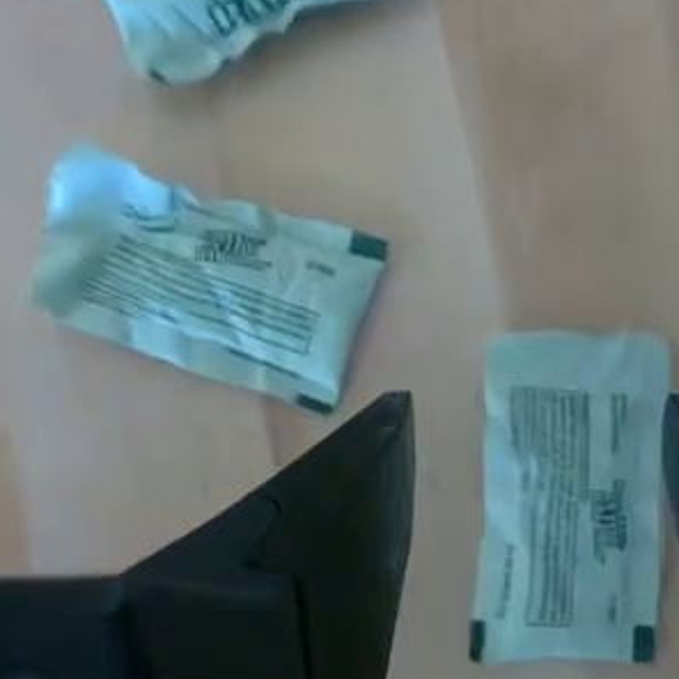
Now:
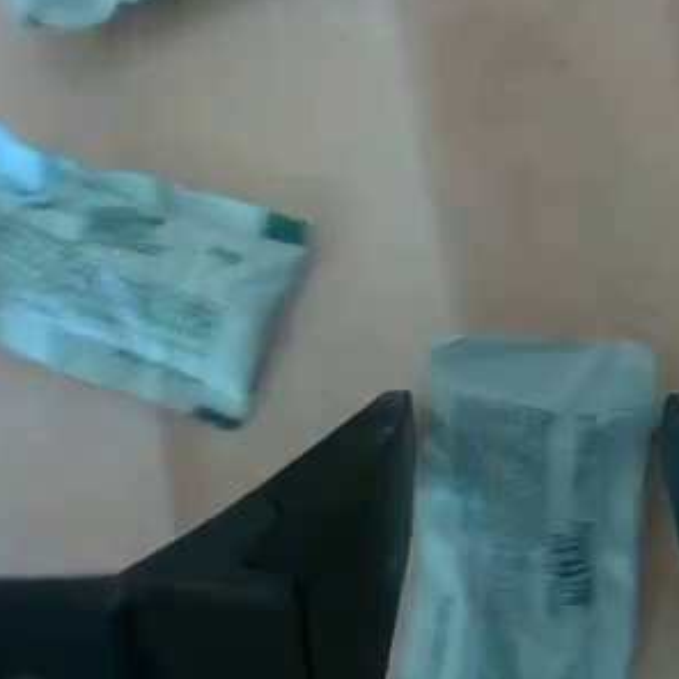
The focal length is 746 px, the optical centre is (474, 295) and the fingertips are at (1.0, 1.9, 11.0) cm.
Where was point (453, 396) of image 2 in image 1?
[507, 381]
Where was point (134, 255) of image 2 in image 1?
[241, 270]
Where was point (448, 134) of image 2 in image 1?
[498, 165]
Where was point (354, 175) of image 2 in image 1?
[423, 200]
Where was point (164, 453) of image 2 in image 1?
[268, 436]
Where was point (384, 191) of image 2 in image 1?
[448, 213]
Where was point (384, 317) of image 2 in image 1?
[449, 318]
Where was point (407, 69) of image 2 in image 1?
[463, 113]
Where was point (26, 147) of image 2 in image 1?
[153, 181]
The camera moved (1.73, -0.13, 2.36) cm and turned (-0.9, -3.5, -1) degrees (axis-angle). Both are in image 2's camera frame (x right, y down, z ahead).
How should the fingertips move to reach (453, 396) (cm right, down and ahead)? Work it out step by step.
In image 1: (507, 381)
Lens distortion: small
Corrected for the turn = (507, 381) rotated by (0.9, 3.5, 1) degrees = (551, 370)
Parallax in x = 551 - 453 = 98 px
Pixels from centre = 551 - 474 = 77 px
Depth = (focal length · move right - pixels from centre · move ahead) / parallax = (746 · 1.73 - 77 · 2.36) / 98 = (1290.58 - 181.72) / 98 = 1108.86 / 98 = 11.3 cm
Right of the camera = (x - centre x) · depth / focal length = (453 - 474) · 11.3 / 746 = -0.3 cm
Down from the camera = (y - centre y) · depth / focal length = (396 - 295) · 11.3 / 746 = 1.5 cm
Offset = (right, down, depth) - fingertips = (-0.3, 1.5, 11.3) - (1.0, 1.9, 11.0) = (-1.3, -0.4, 0.3) cm
Between the fingers? yes
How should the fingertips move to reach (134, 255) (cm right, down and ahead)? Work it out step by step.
In image 1: (241, 270)
Lens distortion: small
Corrected for the turn = (241, 270) rotated by (0.9, 3.5, 1) degrees = (291, 255)
Parallax in x = 291 - 134 = 157 px
Pixels from centre = 291 - 474 = -183 px
Depth = (focal length · move right - pixels from centre · move ahead) / parallax = (746 · 1.73 - (-183) · 2.36) / 157 = (1290.58 - (-431.88)) / 157 = 1722.46 / 157 = 11.0 cm
Right of the camera = (x - centre x) · depth / focal length = (134 - 474) · 11.0 / 746 = -5.0 cm
Down from the camera = (y - centre y) · depth / focal length = (255 - 295) · 11.0 / 746 = -0.6 cm
Offset = (right, down, depth) - fingertips = (-5.0, -0.6, 11.0) - (1.0, 1.9, 11.0) = (-6.0, -2.5, 0.0) cm
Between the fingers? no
